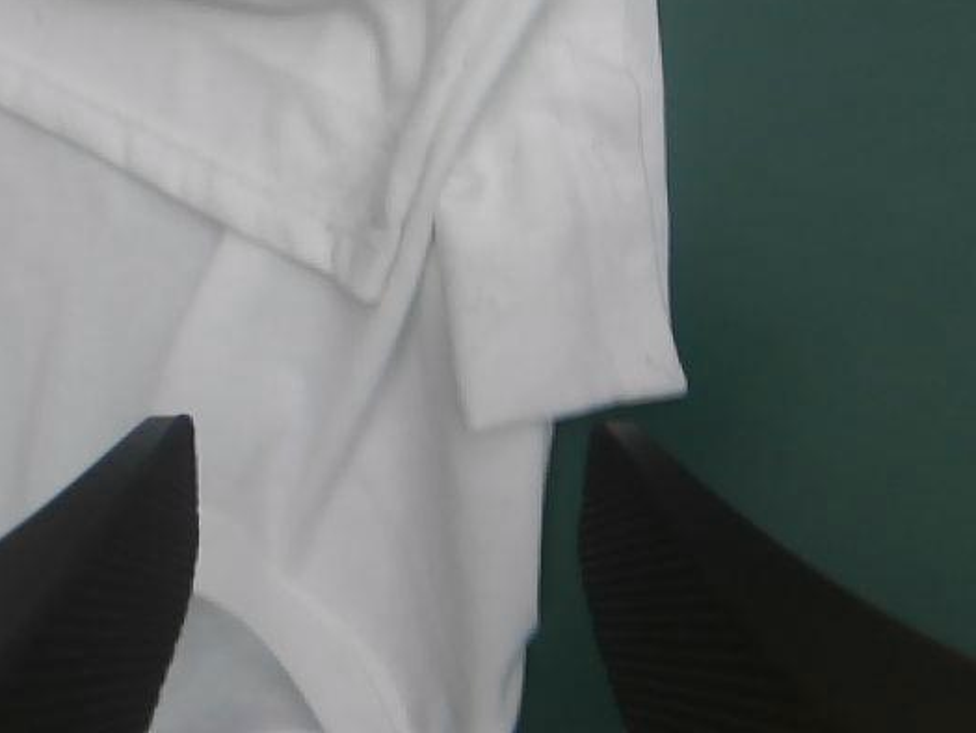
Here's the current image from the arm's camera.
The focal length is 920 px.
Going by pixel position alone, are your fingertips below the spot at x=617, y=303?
Yes.

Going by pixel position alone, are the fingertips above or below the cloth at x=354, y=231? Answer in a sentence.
The fingertips appear below the cloth at x=354, y=231 in the photo.

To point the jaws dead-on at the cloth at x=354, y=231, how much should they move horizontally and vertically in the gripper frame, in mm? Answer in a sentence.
Move the gripper 10 millimeters to the left and 24 millimeters down.

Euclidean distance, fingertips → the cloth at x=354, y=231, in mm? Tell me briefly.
165 millimeters from the fingertips.

